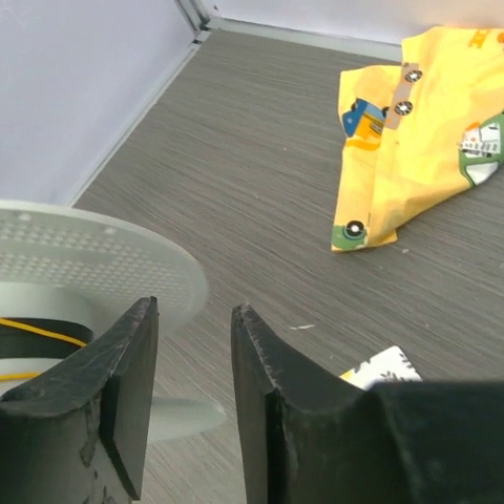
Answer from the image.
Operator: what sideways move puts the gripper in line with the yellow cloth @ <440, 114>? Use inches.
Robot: 9.9 in to the right to line up with the yellow cloth @ <440, 114>.
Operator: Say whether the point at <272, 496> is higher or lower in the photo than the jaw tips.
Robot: In the photo, the point at <272, 496> appears lower than the jaw tips.
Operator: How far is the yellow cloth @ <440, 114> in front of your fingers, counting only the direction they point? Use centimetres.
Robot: I'd say 32.9 cm.
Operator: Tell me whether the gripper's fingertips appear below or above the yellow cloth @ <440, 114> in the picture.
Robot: In the picture, the gripper's fingertips are below the yellow cloth @ <440, 114>.
